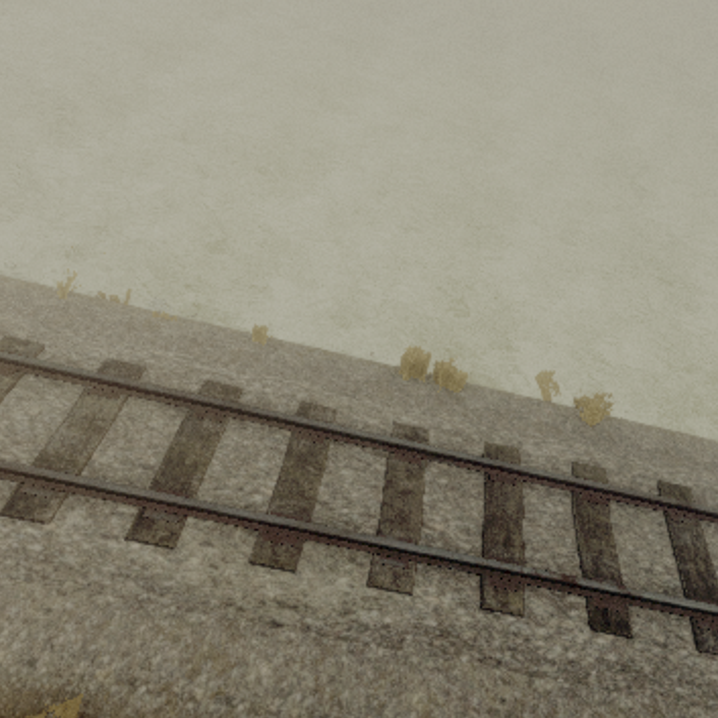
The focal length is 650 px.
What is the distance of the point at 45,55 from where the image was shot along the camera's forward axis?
1831 cm

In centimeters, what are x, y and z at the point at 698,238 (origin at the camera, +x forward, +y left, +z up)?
(1852, -1049, 368)

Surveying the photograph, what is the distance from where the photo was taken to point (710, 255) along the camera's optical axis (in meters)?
17.9

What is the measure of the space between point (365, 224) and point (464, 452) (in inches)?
306

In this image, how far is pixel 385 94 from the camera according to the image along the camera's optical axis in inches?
837

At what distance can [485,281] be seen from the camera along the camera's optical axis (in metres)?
15.1

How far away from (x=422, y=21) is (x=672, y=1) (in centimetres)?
3162

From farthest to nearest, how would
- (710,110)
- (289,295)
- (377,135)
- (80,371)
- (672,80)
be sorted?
(672,80)
(710,110)
(377,135)
(289,295)
(80,371)

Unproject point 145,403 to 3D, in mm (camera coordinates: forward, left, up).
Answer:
(9662, 2856, -522)

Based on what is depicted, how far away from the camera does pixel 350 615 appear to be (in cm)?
812

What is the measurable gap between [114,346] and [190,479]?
2.67m

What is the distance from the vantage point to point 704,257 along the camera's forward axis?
58.4 ft

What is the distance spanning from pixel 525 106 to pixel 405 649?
2049cm

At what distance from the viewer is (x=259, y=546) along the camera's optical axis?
8.43m

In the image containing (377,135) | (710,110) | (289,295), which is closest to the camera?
(289,295)

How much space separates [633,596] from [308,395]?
524cm

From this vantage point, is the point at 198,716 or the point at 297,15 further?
the point at 297,15

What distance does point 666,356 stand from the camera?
1429 cm

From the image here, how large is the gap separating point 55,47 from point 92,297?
1149 centimetres

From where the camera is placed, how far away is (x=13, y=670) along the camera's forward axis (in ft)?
25.0

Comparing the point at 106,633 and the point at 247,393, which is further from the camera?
the point at 247,393

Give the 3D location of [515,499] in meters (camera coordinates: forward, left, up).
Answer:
(9.39, -2.27, -1.93)
